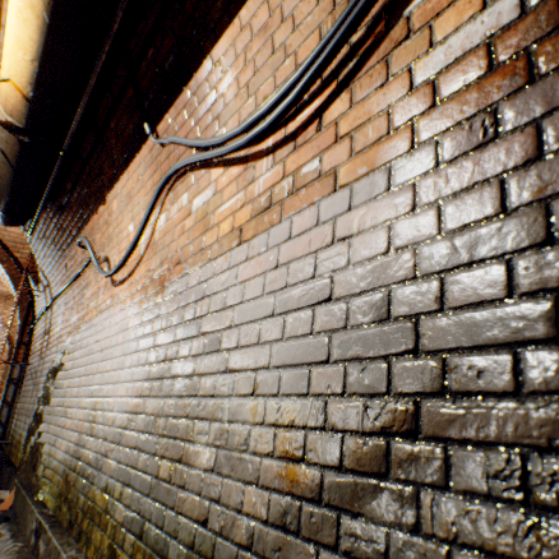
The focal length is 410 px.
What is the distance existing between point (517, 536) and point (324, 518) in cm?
51

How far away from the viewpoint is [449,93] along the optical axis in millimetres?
1018

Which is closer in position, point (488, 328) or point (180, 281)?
point (488, 328)

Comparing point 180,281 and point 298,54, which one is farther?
point 180,281

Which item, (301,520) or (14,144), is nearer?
(301,520)

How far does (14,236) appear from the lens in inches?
335

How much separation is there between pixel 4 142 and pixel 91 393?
87.5 inches

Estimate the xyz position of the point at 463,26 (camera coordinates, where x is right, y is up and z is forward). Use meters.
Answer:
(0.48, 0.65, 1.03)

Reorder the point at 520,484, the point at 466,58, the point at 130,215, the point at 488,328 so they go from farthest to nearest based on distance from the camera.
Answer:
the point at 130,215 > the point at 466,58 > the point at 488,328 > the point at 520,484

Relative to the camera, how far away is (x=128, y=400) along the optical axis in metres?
2.63

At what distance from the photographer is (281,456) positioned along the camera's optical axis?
4.03 feet

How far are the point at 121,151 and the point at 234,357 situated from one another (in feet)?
8.85

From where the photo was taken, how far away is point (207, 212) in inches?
88.1

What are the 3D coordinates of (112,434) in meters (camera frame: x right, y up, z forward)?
(-1.04, -1.00, 2.71)

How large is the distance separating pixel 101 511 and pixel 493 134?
2812mm

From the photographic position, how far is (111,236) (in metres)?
4.05

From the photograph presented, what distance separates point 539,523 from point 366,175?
37.5 inches

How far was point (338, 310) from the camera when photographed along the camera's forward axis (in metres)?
1.18

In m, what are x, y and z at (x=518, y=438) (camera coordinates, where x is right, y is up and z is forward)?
(0.43, -0.29, 0.68)

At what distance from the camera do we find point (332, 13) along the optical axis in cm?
155

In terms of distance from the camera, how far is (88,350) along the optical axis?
3975mm

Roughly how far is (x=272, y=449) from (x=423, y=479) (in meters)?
0.57

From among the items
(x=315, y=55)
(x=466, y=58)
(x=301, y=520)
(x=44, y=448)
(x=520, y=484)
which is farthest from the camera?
(x=44, y=448)
